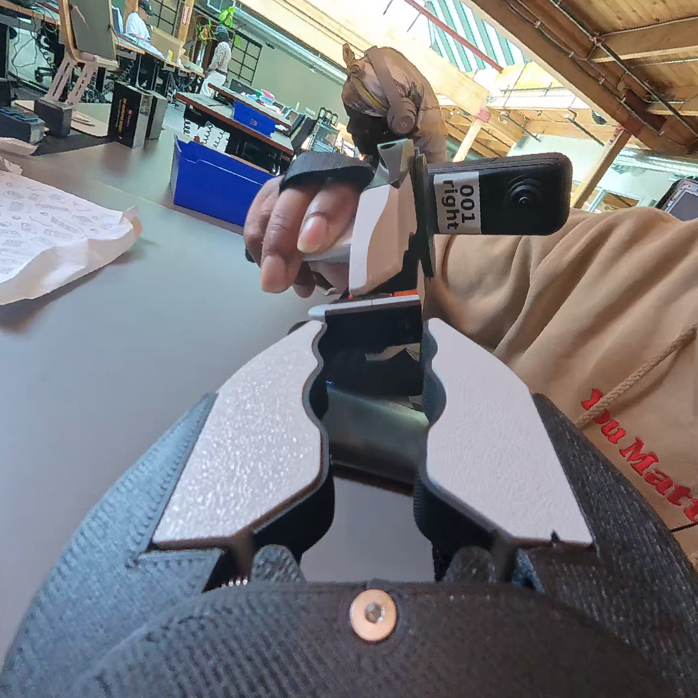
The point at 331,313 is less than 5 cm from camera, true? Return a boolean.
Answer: false
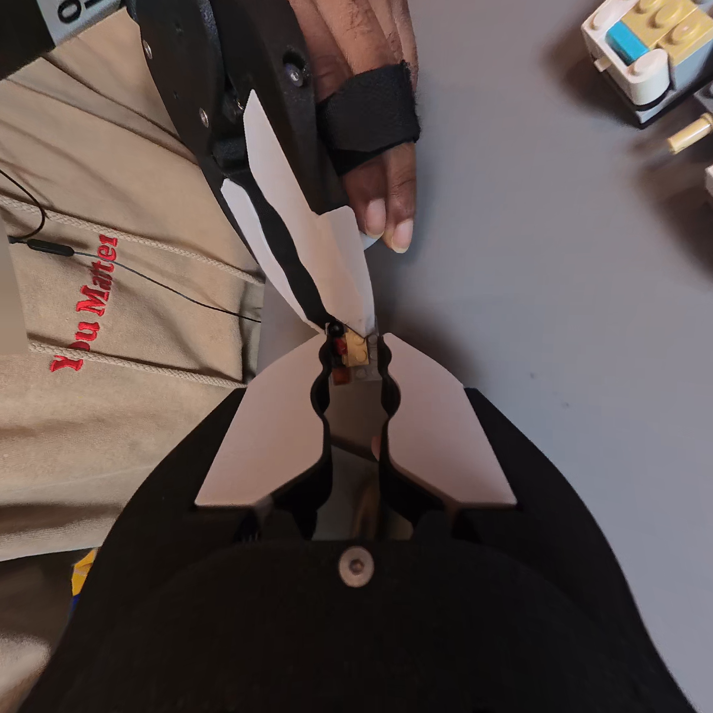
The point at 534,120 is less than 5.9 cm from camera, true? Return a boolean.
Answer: false
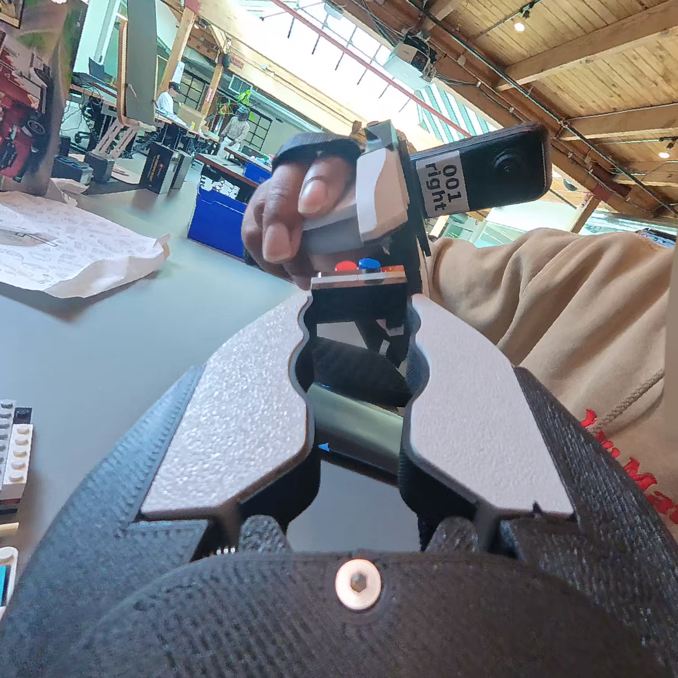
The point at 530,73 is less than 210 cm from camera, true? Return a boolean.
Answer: false
